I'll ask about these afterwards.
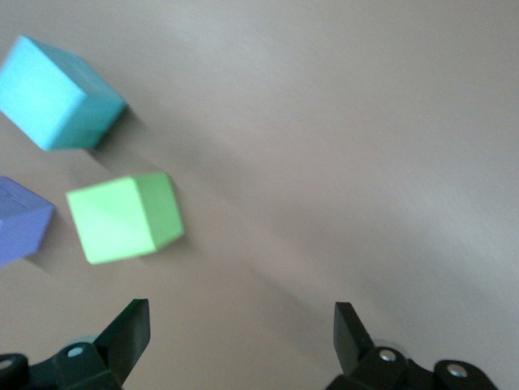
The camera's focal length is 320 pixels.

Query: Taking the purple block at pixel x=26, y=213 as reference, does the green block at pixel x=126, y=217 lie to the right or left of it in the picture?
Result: right
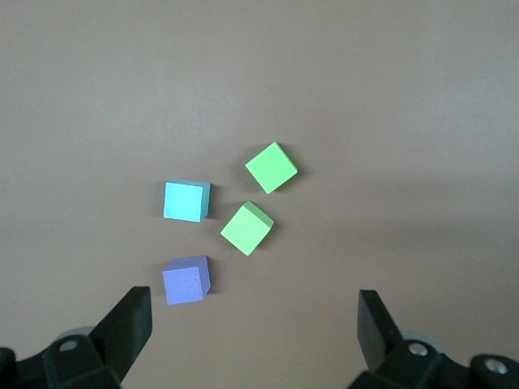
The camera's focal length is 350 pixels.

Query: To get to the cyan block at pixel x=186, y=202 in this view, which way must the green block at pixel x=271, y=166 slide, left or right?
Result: left
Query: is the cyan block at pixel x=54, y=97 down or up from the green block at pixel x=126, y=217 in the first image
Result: up
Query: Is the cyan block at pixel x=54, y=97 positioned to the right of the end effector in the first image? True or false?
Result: false
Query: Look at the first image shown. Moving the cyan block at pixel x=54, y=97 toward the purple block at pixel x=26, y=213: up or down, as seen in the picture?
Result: down
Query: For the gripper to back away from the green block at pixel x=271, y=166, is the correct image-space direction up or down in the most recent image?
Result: down
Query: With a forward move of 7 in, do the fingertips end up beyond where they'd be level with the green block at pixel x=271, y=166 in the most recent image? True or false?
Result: false
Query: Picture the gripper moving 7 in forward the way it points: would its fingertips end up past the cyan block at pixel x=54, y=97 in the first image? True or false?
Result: true
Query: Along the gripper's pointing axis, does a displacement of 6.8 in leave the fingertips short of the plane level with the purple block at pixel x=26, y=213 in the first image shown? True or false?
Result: false
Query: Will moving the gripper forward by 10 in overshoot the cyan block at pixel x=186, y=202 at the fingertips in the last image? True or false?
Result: false
